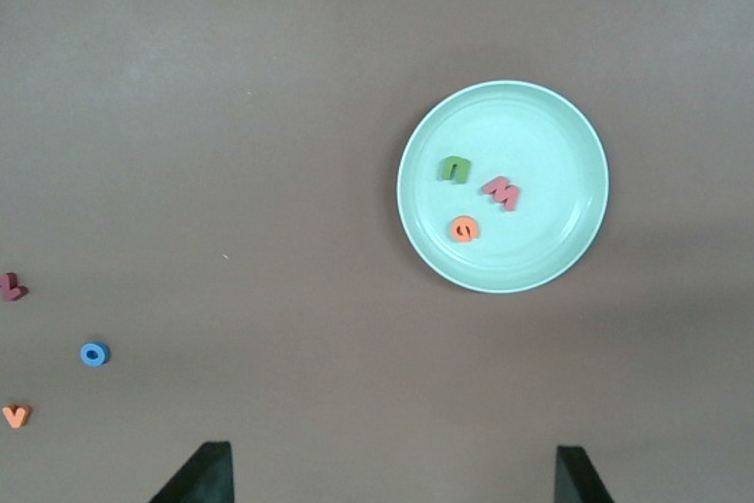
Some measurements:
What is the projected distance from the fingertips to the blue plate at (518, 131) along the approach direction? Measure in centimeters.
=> Looks like 37.2 centimeters.
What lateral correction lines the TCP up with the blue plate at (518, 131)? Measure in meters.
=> 0.093 meters right, roughly.
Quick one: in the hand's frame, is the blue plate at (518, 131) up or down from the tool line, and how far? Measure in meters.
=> It's 0.137 meters up in the gripper's frame.
